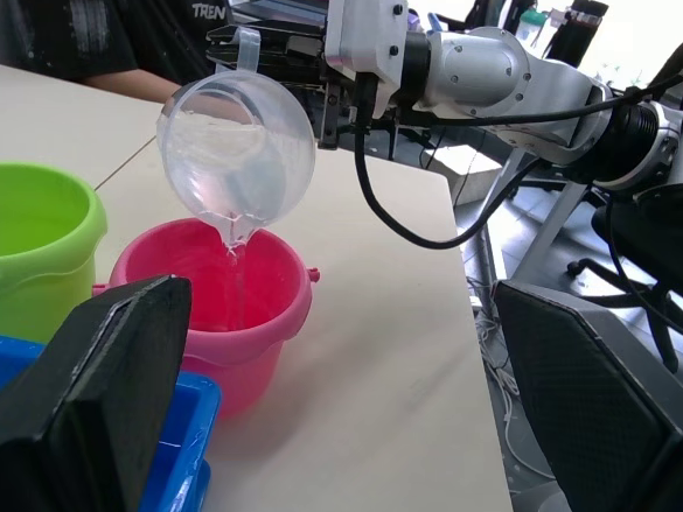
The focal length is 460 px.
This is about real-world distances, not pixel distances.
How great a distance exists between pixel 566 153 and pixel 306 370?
0.816 feet

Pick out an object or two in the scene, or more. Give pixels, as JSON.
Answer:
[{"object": "clear cup", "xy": [237, 141]}]

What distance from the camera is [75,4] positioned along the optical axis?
0.78m

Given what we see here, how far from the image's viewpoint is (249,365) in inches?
10.57

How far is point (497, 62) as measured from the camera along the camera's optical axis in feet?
1.00

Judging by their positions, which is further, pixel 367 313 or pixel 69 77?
pixel 69 77

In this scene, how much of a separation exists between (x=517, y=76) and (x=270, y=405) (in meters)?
0.28

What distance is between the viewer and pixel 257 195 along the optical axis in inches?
10.72

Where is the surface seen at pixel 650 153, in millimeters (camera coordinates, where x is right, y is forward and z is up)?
(219, 329, 73)

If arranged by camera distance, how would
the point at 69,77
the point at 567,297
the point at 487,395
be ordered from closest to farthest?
1. the point at 567,297
2. the point at 487,395
3. the point at 69,77

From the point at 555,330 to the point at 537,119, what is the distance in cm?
27.1

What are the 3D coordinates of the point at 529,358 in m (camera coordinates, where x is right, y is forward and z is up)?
(0.036, 0.088, -0.020)

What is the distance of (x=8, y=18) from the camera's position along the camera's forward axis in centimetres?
80.3

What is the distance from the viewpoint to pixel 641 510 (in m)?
0.06

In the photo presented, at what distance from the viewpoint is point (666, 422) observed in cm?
5.8

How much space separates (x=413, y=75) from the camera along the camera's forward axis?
0.992 ft

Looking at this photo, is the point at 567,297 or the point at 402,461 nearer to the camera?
the point at 567,297

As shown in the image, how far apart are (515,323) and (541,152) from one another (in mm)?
294
